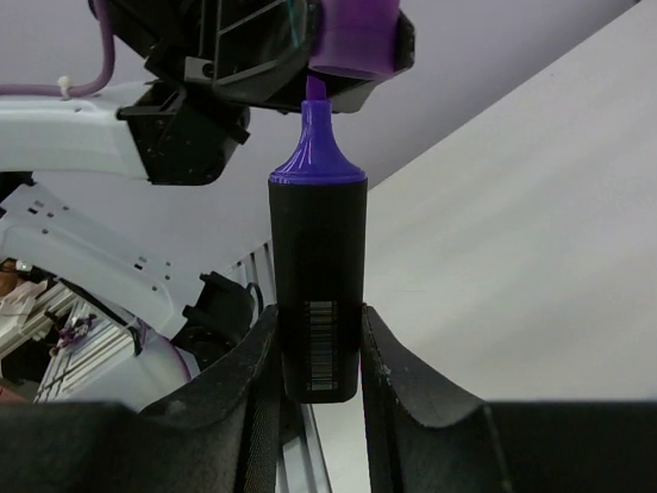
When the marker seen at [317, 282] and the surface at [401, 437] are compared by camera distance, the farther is the marker seen at [317, 282].
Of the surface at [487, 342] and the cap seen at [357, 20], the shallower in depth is the cap seen at [357, 20].
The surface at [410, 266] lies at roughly 57.1 centimetres from the camera.
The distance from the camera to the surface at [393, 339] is 11.4 centimetres.
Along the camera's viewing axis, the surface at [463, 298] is 48.6 centimetres out.
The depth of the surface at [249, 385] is 8.6 centimetres.
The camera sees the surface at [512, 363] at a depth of 40.3 centimetres.
